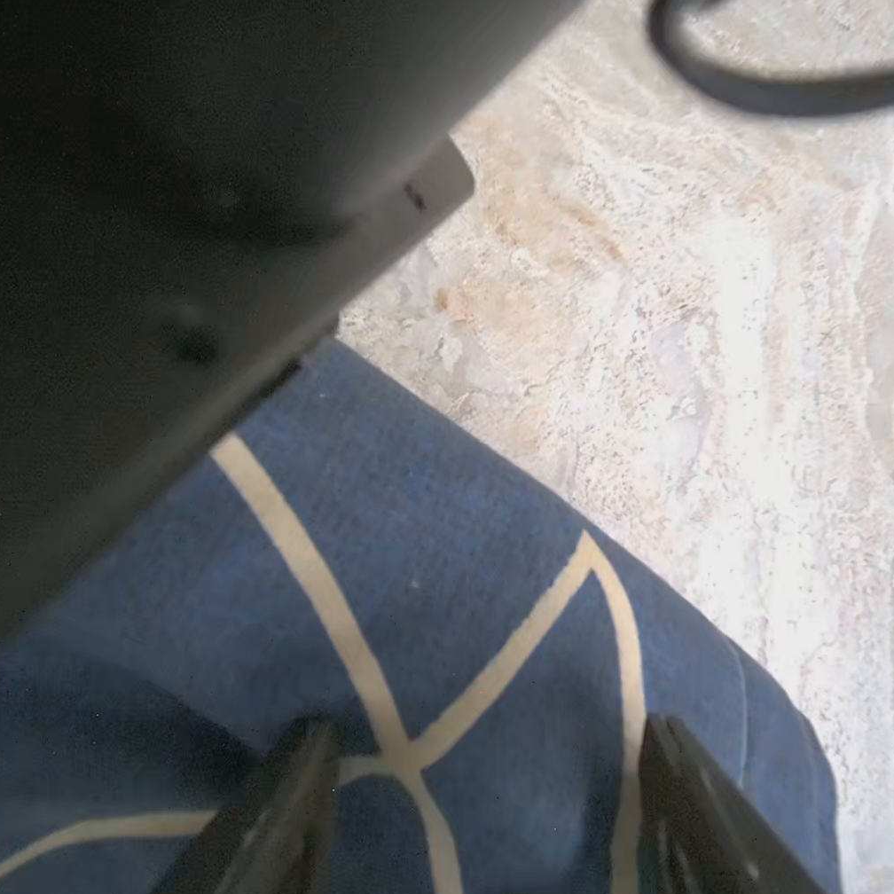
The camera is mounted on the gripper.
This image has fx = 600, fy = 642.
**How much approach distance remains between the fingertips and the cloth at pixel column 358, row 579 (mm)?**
9

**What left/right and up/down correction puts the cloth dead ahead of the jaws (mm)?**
left 22 and up 21

